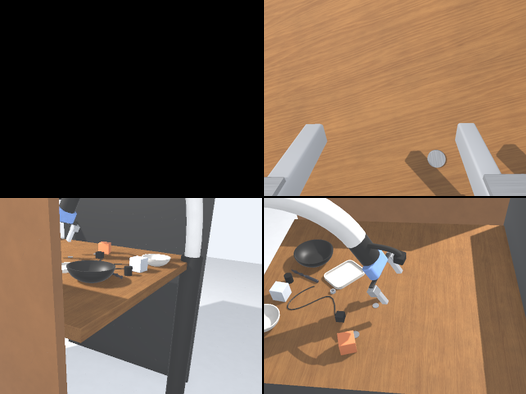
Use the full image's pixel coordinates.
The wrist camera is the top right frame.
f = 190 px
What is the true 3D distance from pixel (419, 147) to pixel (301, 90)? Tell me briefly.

My estimate is 0.161 m.

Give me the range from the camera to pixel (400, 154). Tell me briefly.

Pixel (400, 154) sits about 0.219 m away.

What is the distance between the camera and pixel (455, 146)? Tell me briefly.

0.203 m.

